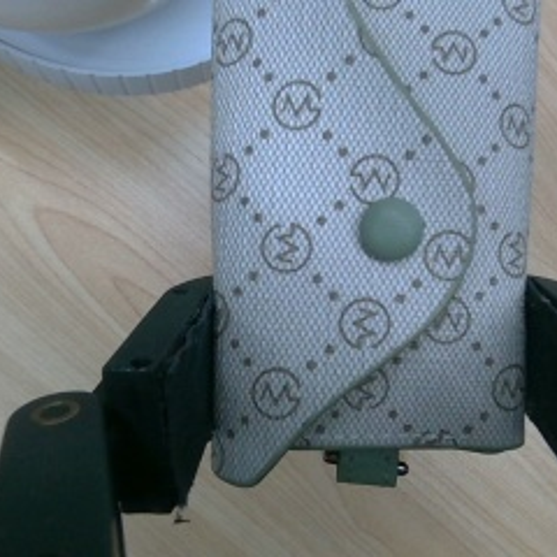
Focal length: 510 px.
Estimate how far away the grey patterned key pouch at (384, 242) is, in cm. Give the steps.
Physical size ≈ 5.3 cm
Edges: (214, 242), (525, 242)
Apparent size = 525 - 214 = 311 px
Distance from the camera = focal length · physical size / apparent size = 510 · 5.3 / 311 = 8.7 cm
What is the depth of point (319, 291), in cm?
8.4
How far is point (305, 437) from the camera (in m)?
0.09
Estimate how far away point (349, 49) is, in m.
0.08
